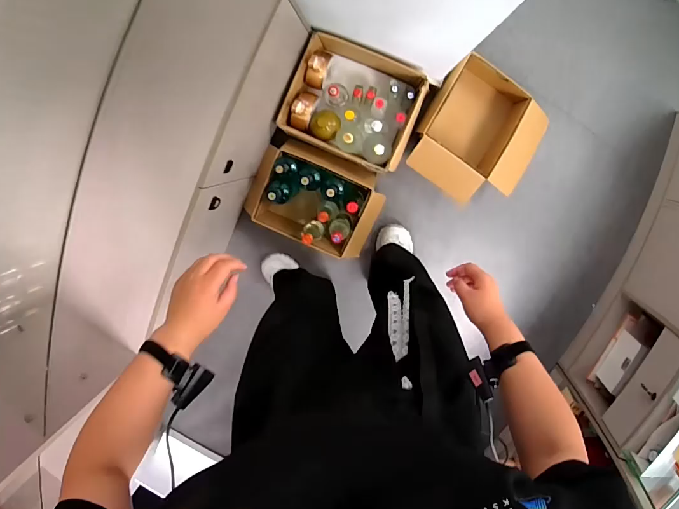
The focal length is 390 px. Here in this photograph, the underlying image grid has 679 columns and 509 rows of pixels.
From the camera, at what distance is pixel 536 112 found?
1.12 metres

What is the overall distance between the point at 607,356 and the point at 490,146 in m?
1.07

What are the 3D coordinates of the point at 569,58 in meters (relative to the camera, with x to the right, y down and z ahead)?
(1.044, -0.817, 1.331)

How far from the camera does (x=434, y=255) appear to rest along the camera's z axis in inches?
55.31

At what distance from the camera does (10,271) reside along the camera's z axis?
62.4 cm

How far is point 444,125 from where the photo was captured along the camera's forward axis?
1153mm

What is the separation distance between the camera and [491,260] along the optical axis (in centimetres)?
135.0

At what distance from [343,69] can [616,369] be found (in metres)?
1.61

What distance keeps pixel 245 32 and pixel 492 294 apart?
669mm

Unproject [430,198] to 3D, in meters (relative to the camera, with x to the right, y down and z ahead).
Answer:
(0.316, -0.187, 1.306)

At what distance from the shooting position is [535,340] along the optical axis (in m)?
1.52

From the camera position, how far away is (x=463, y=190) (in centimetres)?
123.8

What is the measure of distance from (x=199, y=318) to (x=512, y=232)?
1.19m

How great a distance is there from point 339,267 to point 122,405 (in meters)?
1.11

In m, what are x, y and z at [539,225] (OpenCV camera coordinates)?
(0.767, -0.101, 1.351)

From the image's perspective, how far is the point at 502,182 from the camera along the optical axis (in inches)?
49.52

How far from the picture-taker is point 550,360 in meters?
1.59

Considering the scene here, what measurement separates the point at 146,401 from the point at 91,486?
0.13 meters
